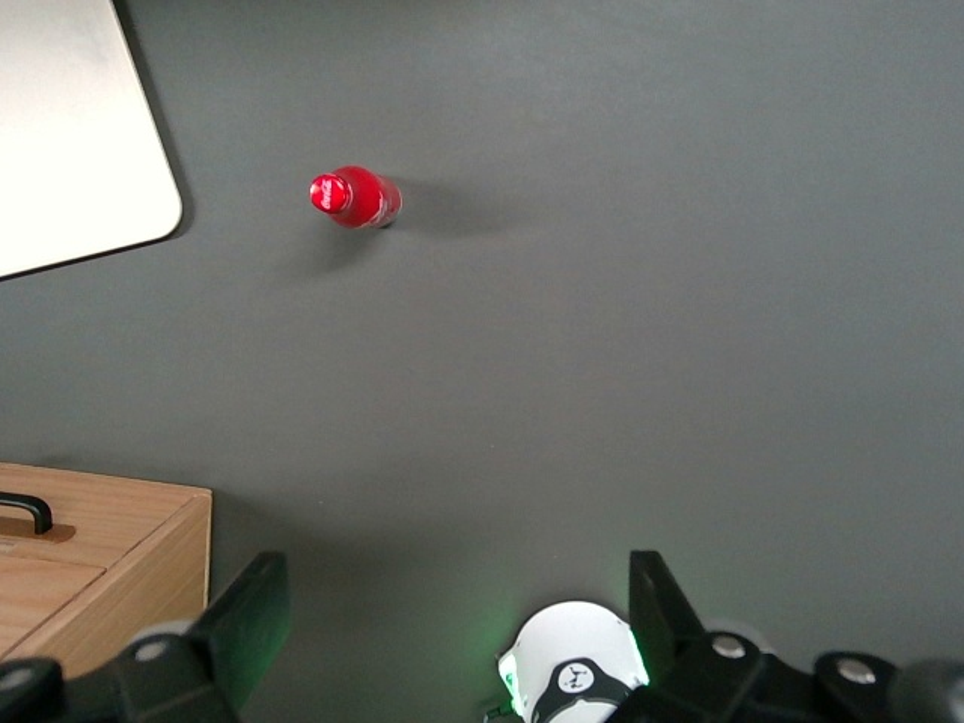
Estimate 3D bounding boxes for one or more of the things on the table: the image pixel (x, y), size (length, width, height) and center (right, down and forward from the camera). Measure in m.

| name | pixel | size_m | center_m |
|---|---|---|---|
| red bottle | [353, 196] | [0.047, 0.047, 0.170] | [-0.102, -0.145, 0.520] |

